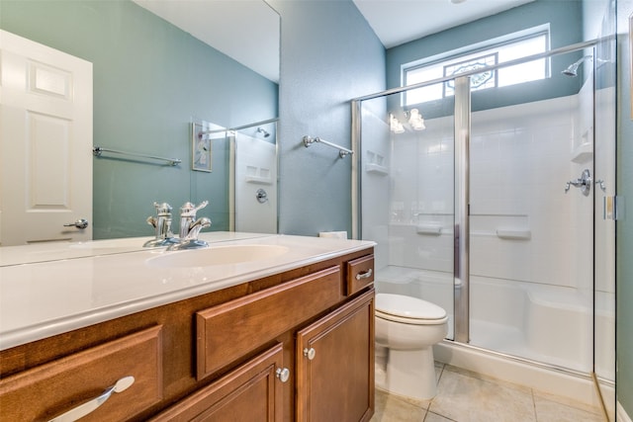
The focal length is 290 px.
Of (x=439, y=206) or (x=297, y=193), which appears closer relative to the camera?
(x=297, y=193)

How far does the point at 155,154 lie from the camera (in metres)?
1.01

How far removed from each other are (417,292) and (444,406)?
3.33 ft

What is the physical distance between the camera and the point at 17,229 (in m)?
0.73

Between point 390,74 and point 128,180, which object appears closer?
point 128,180

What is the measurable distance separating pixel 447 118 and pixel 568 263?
1.42 m

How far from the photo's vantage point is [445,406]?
1.43 metres

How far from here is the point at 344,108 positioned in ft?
7.00

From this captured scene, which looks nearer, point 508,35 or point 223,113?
point 223,113

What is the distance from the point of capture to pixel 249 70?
135 centimetres

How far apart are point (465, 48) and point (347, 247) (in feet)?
8.38

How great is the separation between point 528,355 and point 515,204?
3.85 feet

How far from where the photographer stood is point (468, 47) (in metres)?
2.58

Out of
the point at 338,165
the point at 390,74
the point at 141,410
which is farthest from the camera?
the point at 390,74

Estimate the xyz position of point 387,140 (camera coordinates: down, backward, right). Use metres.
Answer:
(-0.63, -2.58, 0.64)

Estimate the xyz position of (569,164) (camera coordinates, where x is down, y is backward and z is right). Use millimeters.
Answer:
(-356, -2189, 1936)

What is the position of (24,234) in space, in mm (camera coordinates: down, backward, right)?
(62, -744, -760)

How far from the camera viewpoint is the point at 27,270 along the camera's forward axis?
2.04ft

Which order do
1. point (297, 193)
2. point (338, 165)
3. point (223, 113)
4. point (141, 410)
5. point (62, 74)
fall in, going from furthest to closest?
1. point (338, 165)
2. point (297, 193)
3. point (223, 113)
4. point (62, 74)
5. point (141, 410)

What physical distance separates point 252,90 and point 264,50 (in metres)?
0.22

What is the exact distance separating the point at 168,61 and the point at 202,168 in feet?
1.32

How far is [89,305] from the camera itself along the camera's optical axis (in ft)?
1.32

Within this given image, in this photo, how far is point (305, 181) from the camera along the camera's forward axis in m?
1.70
